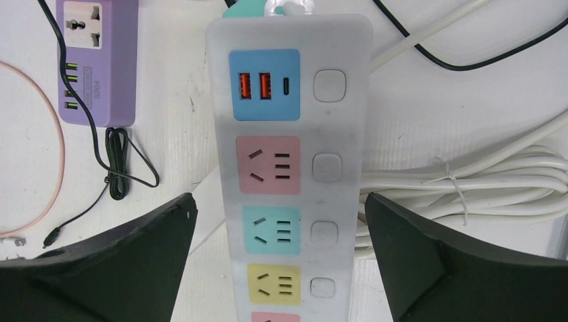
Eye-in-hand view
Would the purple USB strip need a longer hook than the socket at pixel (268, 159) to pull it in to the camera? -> Yes.
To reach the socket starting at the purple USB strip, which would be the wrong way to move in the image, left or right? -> Left.
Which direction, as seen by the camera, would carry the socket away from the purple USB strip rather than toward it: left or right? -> Right.
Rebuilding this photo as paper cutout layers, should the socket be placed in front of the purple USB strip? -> Yes.
